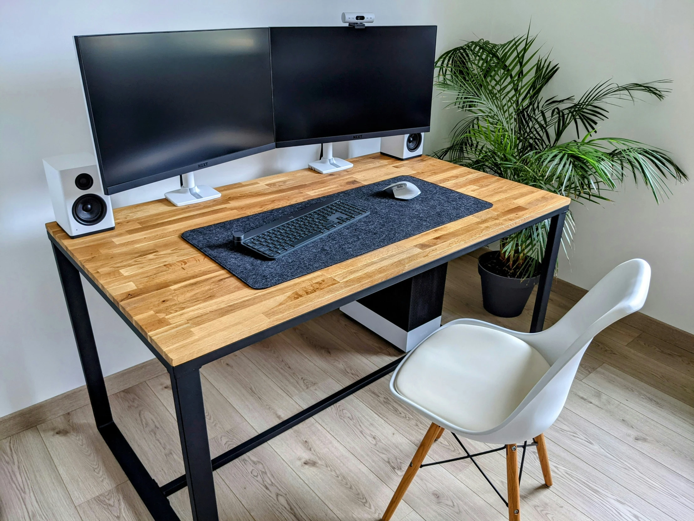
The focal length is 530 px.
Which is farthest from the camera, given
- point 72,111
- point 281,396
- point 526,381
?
point 281,396

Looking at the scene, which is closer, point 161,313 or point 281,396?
point 161,313

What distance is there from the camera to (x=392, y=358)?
219cm

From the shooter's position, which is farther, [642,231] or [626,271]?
[642,231]

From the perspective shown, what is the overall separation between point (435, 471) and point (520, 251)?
3.16 feet

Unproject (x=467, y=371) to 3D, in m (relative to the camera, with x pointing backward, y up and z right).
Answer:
(-1.36, -0.28, 0.31)

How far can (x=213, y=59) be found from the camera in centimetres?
150

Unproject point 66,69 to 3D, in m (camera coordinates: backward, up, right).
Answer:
(-1.54, 0.55, -0.81)

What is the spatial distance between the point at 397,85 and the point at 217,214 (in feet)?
2.74

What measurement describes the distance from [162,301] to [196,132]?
1.97 feet

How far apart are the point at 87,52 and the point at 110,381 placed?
4.06ft

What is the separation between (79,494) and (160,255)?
2.73ft

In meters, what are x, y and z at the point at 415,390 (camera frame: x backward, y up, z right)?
(-1.29, -0.32, 0.17)

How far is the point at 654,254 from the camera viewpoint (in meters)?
2.32

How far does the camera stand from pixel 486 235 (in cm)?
149

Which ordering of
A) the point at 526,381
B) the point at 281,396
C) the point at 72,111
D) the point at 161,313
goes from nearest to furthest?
the point at 161,313
the point at 526,381
the point at 72,111
the point at 281,396

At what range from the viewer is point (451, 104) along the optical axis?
2.67 meters

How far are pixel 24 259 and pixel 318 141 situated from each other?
1.01 meters

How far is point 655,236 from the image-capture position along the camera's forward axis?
2299mm

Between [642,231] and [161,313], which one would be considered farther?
[642,231]

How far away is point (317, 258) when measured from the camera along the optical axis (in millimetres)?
1320

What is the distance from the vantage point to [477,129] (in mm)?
2619

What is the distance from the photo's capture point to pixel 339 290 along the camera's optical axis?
3.88ft
